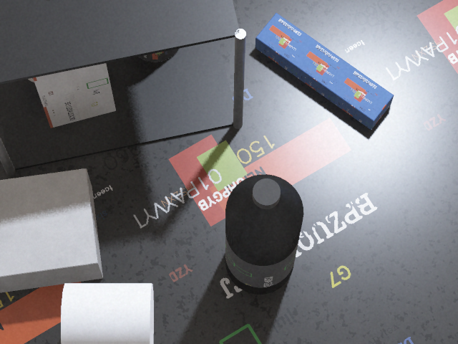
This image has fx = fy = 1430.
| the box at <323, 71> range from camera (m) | 1.87 |
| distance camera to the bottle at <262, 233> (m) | 1.58 |
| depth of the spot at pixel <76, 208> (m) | 1.77 |
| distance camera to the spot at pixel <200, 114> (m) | 1.89 |
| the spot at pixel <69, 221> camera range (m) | 1.76 |
